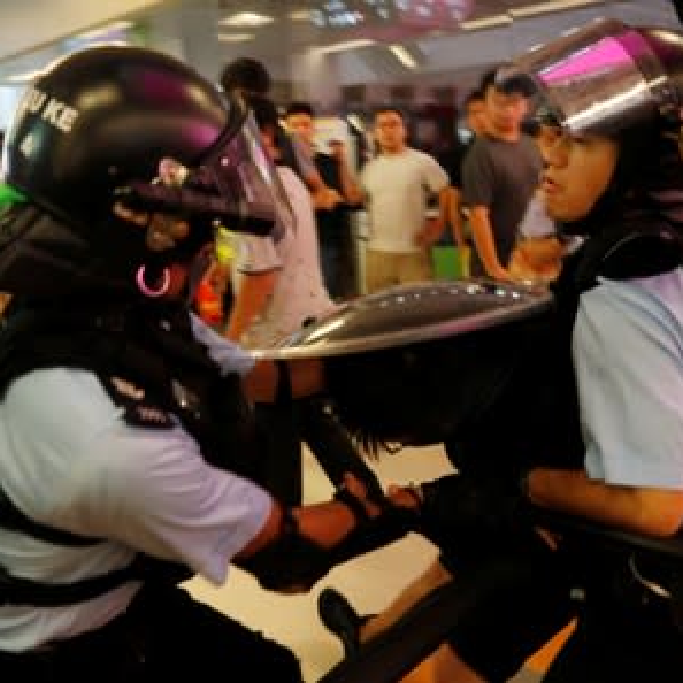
How far does the camera sit from the riot police officer at (118, 396) in metres? Leave out the unit.
1.48
How far does the camera sit from the black riot helmet at (116, 180) in metres? Leave out the unit.
1.56
How far does the camera sit from the black boot in metres? Leave out the unit.
2.46
How far does the camera sit from the clear face shield at (592, 79) in metres? Leave out the unit.
1.65
